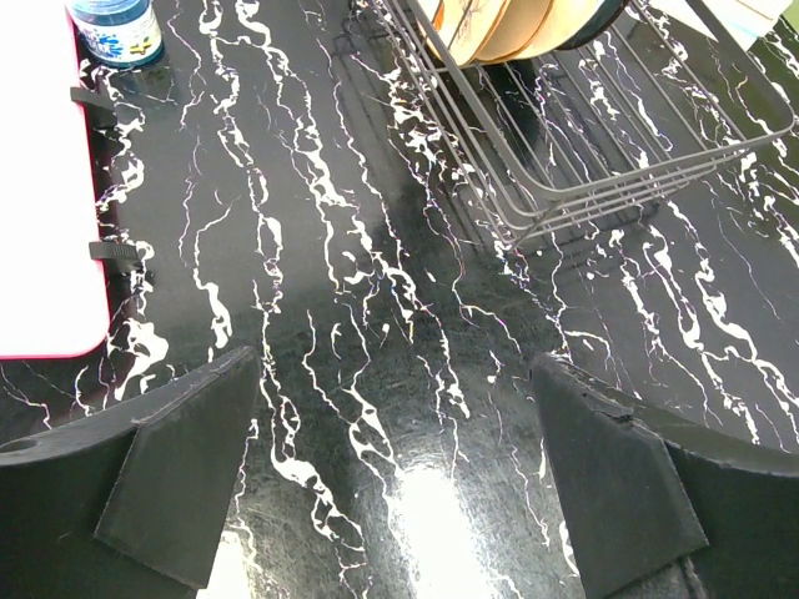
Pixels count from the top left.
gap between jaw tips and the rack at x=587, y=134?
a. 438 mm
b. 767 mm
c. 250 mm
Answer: a. 438 mm
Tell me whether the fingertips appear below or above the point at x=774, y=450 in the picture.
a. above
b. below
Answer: a. above
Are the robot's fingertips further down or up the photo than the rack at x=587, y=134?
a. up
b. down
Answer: b. down
